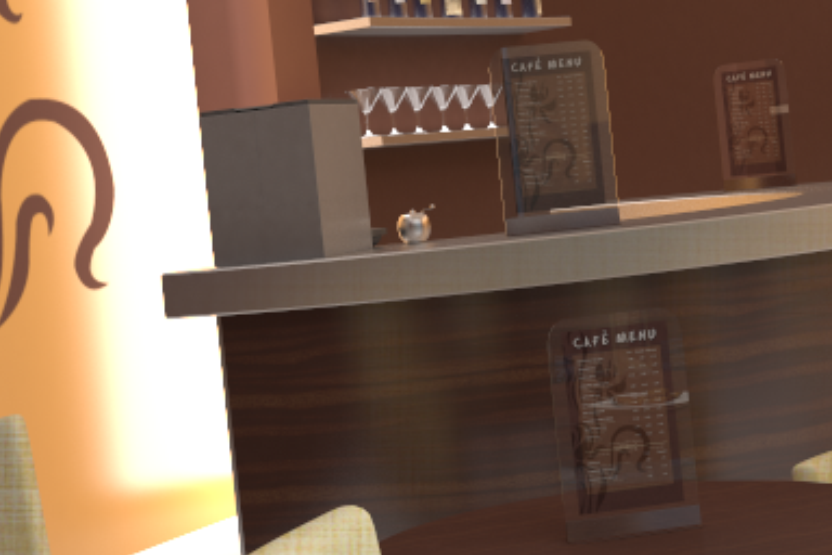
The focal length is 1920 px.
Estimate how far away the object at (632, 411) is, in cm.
290.9
